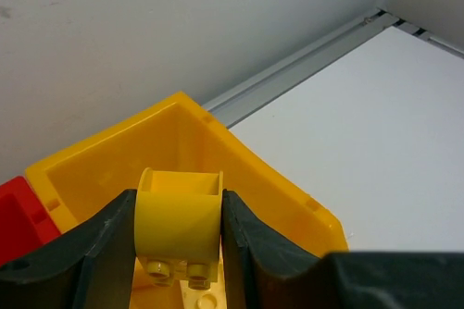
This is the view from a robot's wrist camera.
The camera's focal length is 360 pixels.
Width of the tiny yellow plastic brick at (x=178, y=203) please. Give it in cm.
3.0 centimeters.
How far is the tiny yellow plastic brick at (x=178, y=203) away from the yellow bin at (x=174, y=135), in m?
0.147 meters.
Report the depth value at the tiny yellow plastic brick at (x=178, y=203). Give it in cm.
12.9 centimeters.
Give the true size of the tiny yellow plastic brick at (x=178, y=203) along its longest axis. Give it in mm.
43 millimeters.
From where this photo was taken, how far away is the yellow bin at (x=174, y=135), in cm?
27.2 centimeters.
